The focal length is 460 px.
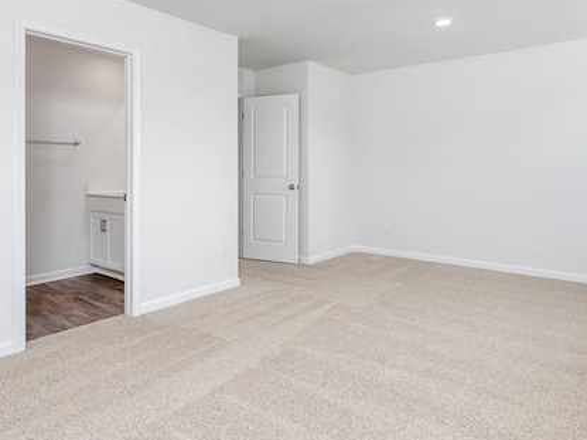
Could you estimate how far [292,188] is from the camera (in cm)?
520

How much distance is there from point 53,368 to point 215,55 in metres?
2.70

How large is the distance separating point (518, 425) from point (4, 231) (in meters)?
2.78

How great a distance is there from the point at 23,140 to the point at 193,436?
199cm

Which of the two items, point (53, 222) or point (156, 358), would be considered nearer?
point (156, 358)

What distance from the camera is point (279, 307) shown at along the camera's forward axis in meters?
3.53

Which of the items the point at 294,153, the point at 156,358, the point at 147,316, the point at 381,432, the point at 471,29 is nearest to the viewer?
the point at 381,432

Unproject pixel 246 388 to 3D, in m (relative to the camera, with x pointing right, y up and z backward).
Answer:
(-0.22, -0.80, -2.18)

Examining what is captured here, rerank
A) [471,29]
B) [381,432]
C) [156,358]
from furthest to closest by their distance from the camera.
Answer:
[471,29] > [156,358] > [381,432]

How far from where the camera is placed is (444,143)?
519 cm

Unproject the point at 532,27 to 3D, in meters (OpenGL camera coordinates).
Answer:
(2.01, 1.62, -3.89)

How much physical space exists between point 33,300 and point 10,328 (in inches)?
47.7

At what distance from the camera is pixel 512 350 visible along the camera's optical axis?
2710mm

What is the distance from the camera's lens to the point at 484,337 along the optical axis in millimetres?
2917

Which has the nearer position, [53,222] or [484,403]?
[484,403]

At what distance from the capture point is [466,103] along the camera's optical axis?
5.00 metres

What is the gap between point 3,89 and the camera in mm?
2535

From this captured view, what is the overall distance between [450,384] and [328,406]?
0.66 m

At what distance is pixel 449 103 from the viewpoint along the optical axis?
5.11 metres

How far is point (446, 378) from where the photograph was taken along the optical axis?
2323 mm

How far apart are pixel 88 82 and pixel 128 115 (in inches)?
72.5

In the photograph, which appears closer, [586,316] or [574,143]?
[586,316]

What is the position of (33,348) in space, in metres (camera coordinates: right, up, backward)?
(-1.54, -0.76, -2.68)
